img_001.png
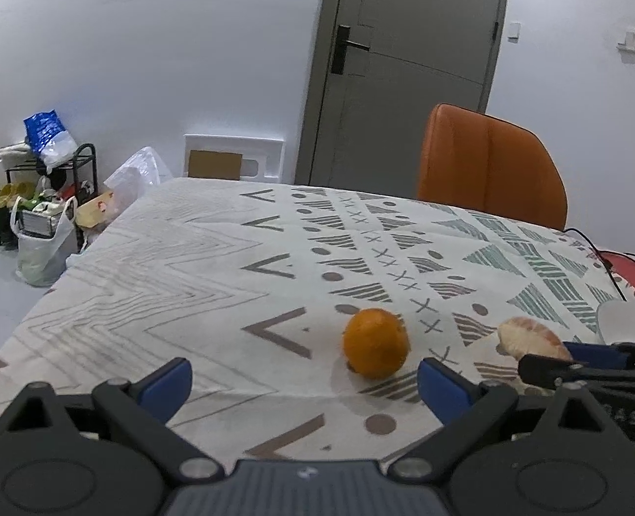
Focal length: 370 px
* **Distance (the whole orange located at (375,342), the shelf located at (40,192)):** 1785 mm
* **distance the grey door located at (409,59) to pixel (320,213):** 1424 mm
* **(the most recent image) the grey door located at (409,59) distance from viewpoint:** 1472 mm
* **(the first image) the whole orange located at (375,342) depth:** 201 mm
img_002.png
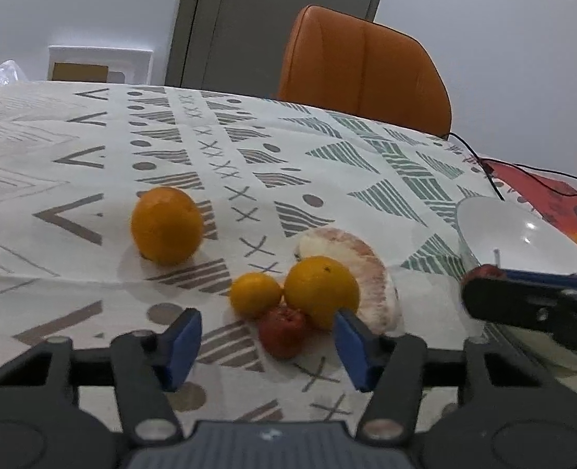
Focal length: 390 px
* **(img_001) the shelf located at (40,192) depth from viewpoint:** 1335 mm
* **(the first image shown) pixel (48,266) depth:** 1246 mm
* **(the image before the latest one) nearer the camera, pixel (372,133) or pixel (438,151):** Pixel (438,151)
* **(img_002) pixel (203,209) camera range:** 245 mm
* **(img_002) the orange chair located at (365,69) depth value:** 817 mm
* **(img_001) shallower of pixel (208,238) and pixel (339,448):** Pixel (339,448)
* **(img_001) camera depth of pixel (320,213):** 422 mm
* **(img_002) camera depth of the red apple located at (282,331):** 171 mm
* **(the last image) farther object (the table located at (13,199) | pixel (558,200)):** Pixel (558,200)
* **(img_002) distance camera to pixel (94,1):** 1208 mm
